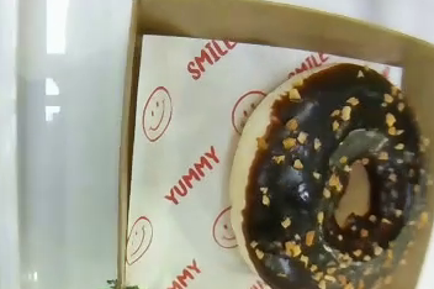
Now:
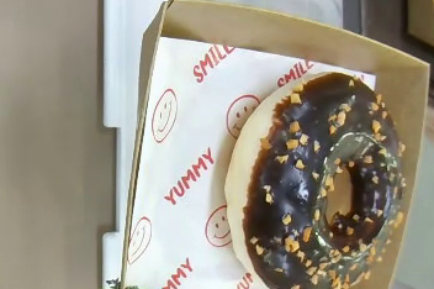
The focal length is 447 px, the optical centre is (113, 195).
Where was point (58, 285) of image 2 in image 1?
out of view
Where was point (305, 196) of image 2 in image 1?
moved
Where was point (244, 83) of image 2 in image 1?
moved
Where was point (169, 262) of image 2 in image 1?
moved
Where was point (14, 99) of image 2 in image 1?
out of view
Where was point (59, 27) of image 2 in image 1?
out of view
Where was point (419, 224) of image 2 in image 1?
out of view
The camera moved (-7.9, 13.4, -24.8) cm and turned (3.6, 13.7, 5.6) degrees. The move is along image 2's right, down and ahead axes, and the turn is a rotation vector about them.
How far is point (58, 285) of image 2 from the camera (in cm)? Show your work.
In image 1: out of view, so can't triangulate
Depth by eye ≈ 43.5 cm
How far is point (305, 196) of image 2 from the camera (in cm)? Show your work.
In image 1: it moved, so can't triangulate
Depth by eye ≈ 14.0 cm
